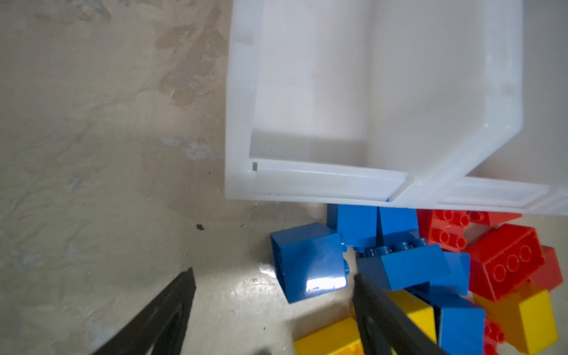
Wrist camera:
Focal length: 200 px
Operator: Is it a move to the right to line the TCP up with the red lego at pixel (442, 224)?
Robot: Yes
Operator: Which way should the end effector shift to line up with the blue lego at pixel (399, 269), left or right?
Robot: Right
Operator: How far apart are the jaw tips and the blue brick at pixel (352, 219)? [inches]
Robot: 3.1 inches
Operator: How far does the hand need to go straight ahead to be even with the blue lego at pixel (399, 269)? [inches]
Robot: 1.1 inches
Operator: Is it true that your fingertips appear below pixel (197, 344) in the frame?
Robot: No
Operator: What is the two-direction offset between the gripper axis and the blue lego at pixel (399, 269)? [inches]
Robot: 3.3 inches right; 1.0 inches down
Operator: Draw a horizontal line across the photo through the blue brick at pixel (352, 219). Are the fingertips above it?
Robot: No
